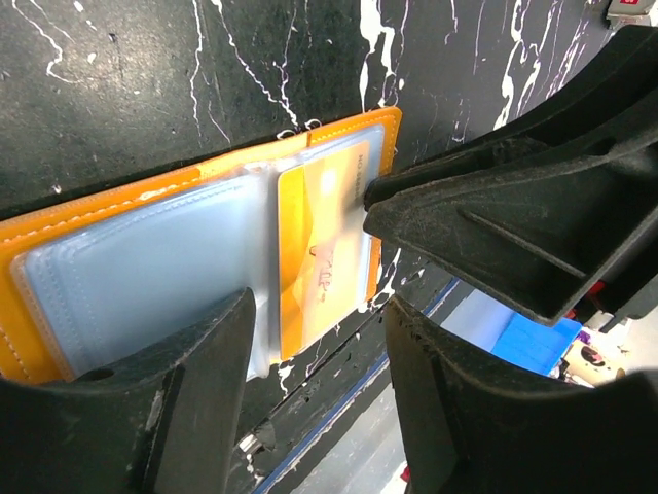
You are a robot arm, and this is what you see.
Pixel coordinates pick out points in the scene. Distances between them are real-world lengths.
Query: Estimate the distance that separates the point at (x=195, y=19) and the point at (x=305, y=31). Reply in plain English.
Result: About 1.5 in.
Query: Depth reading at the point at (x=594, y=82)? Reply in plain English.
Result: The depth is 5.9 in.
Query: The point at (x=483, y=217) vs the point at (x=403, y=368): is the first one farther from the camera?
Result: Yes.
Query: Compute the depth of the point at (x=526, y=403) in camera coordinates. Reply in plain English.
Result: Its depth is about 1.7 in.
